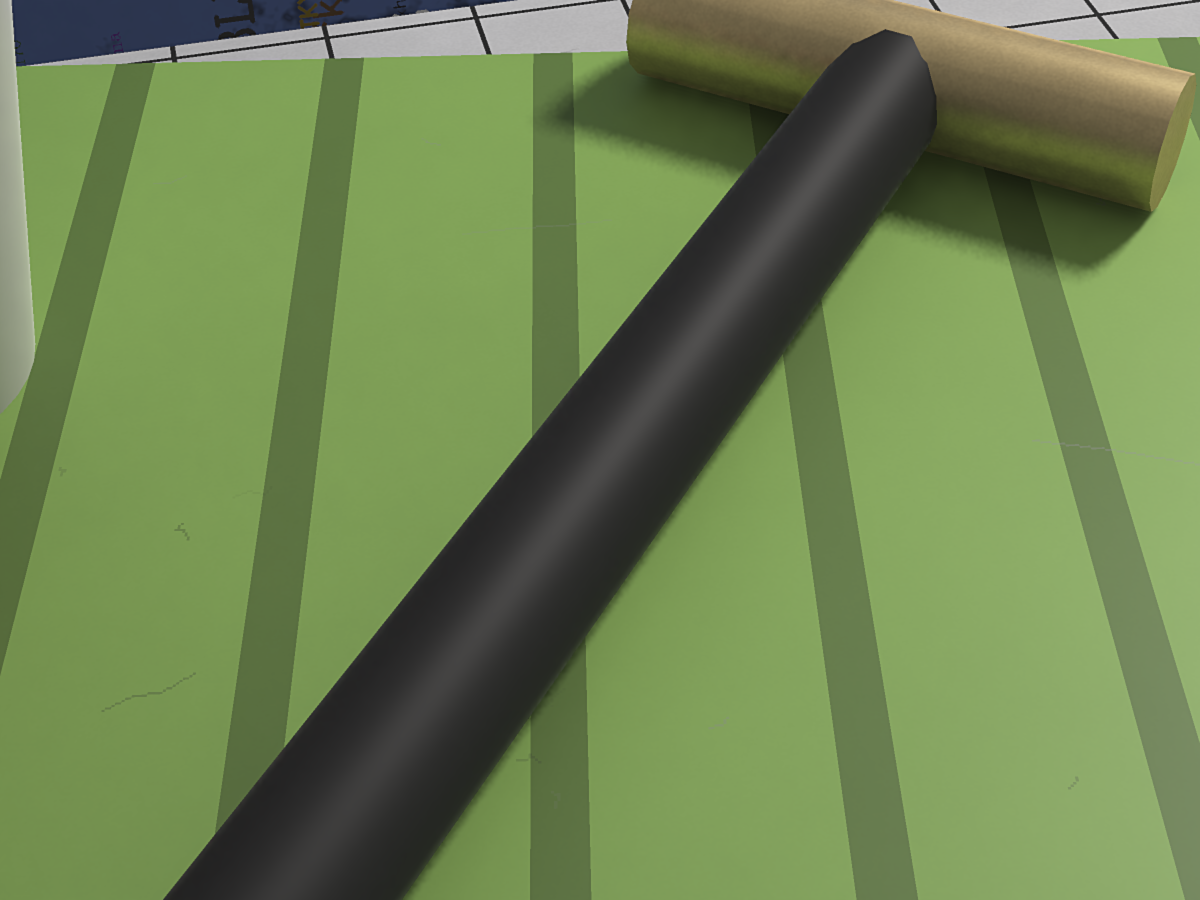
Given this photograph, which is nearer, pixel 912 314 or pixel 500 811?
pixel 500 811

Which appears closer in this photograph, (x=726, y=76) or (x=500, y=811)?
(x=500, y=811)

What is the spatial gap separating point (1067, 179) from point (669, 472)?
121 millimetres

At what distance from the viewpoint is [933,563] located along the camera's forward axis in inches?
12.87

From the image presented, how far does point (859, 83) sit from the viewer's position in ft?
1.26

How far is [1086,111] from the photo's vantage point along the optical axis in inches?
15.02

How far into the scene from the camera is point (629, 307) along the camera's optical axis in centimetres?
37.6

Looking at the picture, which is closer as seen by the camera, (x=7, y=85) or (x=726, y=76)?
(x=7, y=85)

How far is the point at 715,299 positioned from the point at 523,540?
6.3 cm

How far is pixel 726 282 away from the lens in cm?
34.0

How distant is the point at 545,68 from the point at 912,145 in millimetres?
90

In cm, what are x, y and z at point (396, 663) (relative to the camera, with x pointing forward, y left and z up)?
(28.0, 2.8, -2.9)

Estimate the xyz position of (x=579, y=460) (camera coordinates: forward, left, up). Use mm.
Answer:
(309, 3, -2)

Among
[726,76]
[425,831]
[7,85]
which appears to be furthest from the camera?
[726,76]

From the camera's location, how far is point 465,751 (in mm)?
277

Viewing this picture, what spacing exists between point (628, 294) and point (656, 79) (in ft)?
0.24

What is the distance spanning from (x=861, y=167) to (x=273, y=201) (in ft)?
0.38

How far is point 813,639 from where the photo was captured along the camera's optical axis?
315mm

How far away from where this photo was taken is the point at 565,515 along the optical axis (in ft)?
0.99

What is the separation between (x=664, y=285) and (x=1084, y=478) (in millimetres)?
77

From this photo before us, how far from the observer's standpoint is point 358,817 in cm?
26.3

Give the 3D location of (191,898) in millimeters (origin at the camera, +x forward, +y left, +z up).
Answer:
(253, 51, -56)

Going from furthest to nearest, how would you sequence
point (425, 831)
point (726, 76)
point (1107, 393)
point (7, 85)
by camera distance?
point (726, 76) > point (1107, 393) > point (7, 85) > point (425, 831)
